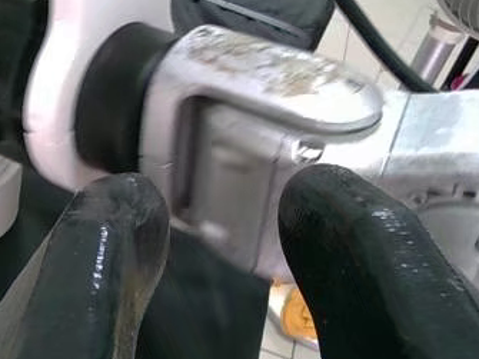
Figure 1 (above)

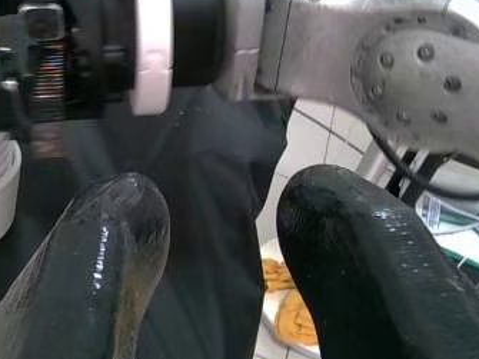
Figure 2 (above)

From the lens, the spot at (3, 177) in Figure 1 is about 23 cm away.
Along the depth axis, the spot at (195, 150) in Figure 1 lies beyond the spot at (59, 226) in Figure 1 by 7 cm.
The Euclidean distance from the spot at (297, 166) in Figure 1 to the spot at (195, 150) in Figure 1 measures 3 cm.
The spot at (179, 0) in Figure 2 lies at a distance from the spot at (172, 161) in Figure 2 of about 14 cm.
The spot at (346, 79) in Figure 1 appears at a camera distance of 15 cm.
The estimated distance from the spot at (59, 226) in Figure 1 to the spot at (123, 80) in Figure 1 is 7 cm.
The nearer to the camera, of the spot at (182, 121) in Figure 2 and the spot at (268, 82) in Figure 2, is the spot at (268, 82) in Figure 2.
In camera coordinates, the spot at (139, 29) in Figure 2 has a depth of 17 cm.
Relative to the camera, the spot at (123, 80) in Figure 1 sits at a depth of 14 cm.
